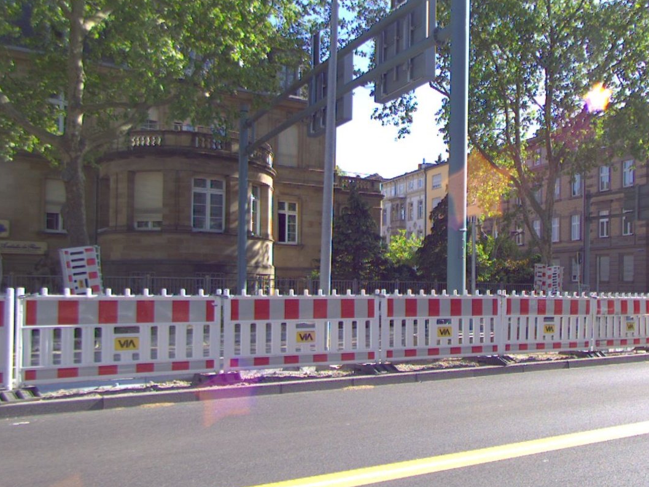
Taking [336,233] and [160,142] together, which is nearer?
[160,142]

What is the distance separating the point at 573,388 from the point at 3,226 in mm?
25862

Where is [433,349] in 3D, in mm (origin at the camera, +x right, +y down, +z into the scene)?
(1626, 1502, 8792)

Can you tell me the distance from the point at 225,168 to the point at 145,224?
4056 millimetres

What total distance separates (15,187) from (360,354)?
78.5ft

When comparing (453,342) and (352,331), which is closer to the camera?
(453,342)

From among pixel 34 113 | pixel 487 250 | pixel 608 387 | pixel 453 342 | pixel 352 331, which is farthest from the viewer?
pixel 487 250

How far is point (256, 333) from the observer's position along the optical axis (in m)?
20.4

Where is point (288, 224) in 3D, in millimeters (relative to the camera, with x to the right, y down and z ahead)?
(-1953, -971, 33805)

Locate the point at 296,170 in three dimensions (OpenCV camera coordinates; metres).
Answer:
(-1.42, -3.78, 33.37)

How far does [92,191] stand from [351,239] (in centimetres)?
1197

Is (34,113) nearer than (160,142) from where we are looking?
Yes

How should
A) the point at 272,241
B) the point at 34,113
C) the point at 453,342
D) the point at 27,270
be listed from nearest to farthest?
the point at 453,342
the point at 34,113
the point at 27,270
the point at 272,241

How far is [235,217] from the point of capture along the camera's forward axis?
2192 centimetres

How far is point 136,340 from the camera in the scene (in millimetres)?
18673

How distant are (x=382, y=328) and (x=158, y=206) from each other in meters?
10.9

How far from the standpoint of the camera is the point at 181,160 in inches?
1026

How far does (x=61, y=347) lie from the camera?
16765 millimetres

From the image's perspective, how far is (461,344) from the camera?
897 cm

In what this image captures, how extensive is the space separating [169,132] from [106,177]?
346 cm

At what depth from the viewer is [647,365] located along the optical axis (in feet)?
30.7

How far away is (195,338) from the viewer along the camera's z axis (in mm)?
19428

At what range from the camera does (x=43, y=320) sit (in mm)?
6714
